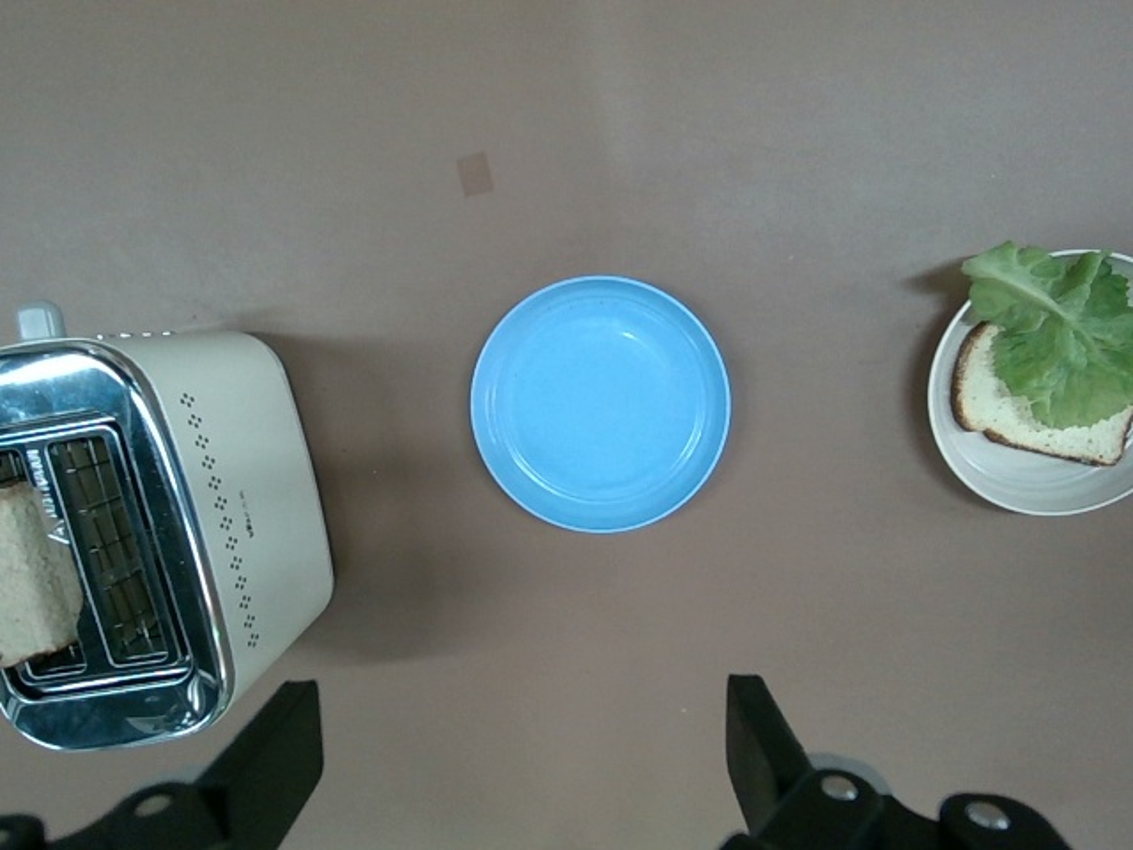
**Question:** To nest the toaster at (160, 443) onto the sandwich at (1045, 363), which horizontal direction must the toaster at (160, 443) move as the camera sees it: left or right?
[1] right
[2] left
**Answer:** [1] right

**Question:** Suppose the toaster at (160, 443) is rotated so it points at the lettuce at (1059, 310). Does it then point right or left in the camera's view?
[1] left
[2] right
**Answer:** [2] right

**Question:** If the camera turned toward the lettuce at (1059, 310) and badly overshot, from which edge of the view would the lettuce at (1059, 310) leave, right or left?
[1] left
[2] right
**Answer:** [1] left

